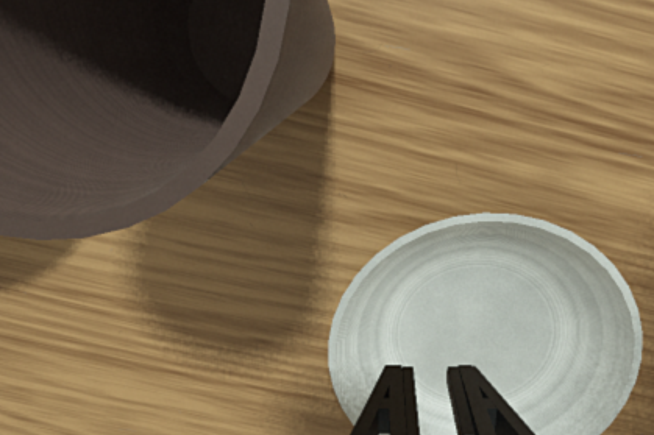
Straight-line distance, gripper fingertips to the cup? About 12.2cm
Which way must you shift to be aligned with the bowl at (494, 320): left or right? Right
What distance lies between the point at (149, 239) and the tips of the gripper? About 14.9cm
Report the depth value at the bowl. About 18.9cm
